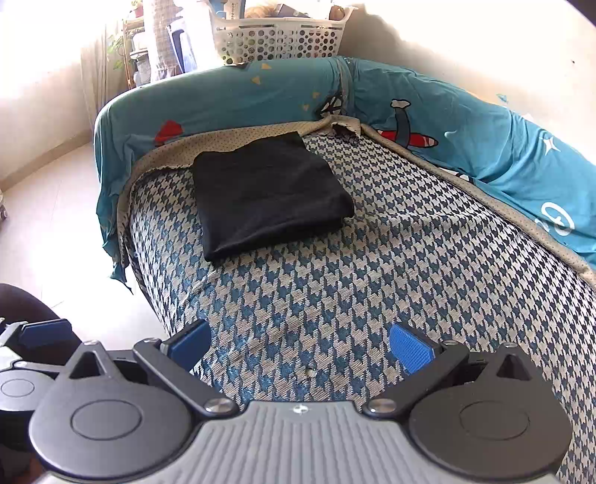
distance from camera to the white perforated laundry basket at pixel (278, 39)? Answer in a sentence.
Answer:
The distance from the camera to the white perforated laundry basket at pixel (278, 39) is 19.5 inches.
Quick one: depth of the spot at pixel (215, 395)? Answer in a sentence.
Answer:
The camera sees the spot at pixel (215, 395) at a depth of 2.4 inches.
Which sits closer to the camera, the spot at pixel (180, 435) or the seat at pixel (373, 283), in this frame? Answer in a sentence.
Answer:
Between the spot at pixel (180, 435) and the seat at pixel (373, 283), the lens is nearest to the spot at pixel (180, 435).
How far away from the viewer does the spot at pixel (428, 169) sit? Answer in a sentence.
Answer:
In this image, the depth of the spot at pixel (428, 169) is roughly 18.8 inches.
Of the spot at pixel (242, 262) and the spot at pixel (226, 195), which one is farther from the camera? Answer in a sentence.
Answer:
Out of the spot at pixel (226, 195) and the spot at pixel (242, 262), the one further from the camera is the spot at pixel (226, 195).
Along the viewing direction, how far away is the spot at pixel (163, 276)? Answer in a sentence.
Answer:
The spot at pixel (163, 276) is at a depth of 12.6 inches.
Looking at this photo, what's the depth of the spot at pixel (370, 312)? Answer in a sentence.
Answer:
From the viewpoint of this photo, the spot at pixel (370, 312) is 11.0 inches away.
